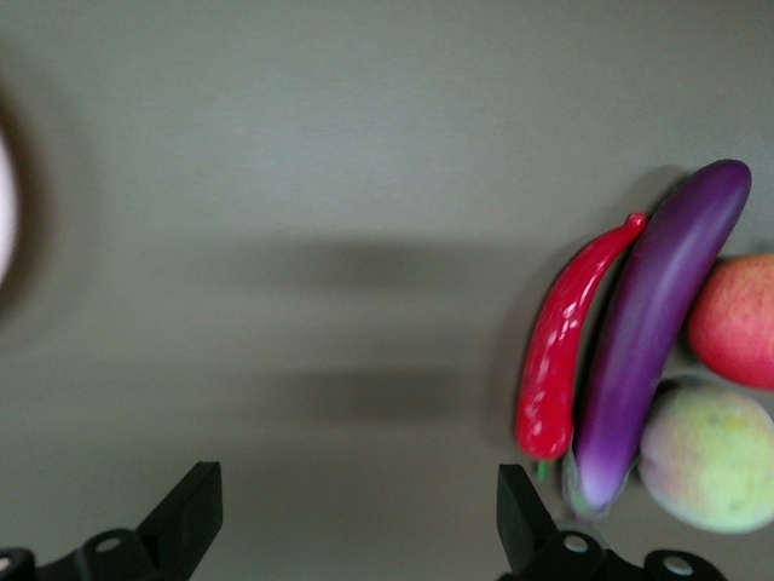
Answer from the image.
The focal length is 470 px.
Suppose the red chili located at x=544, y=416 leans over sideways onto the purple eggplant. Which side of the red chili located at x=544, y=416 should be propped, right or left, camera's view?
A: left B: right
B
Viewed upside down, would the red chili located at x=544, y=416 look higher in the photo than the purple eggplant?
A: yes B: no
A
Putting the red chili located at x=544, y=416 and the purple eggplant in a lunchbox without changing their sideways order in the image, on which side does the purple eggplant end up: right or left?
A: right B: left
A
